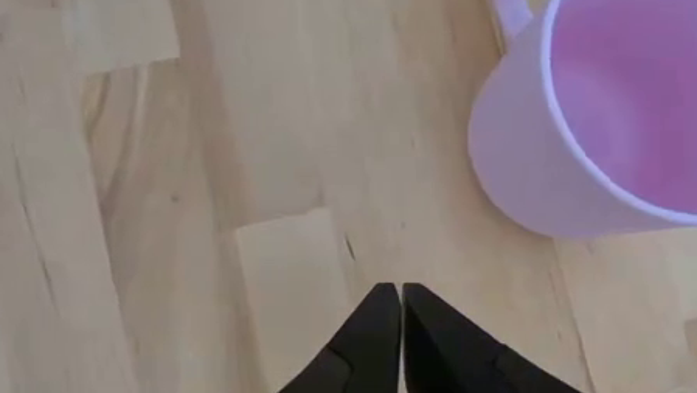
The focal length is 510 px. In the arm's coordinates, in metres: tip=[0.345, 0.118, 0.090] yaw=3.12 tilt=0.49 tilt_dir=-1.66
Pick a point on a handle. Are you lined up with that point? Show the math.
Handle: pixel (514, 13)
Going straight down, the gripper lands at: (373, 292)
Error right in the image ≈ 0.061 m
Error up in the image ≈ 0.121 m
Image right, in the arm's axes = (cos(yaw), sin(yaw)) = (cos(3.12), sin(3.12)) = (-1.000, 0.022)
Image up, in the arm's axes = (-sin(yaw), cos(yaw)) = (-0.022, -1.000)
Move = error right × image right + error up × image up = 0.061 × (-1.000, 0.022) + 0.121 × (-0.022, -1.000) = (-0.064, -0.120) m
Goal = tip + move = (0.345, 0.118) + (-0.064, -0.120) = (0.281, -0.002) m
Distance to move = √((-0.064)² + (-0.120)²) = 0.136 m
Lined up (within 0.02 m)? 0.136 ≥ 0.02, so no
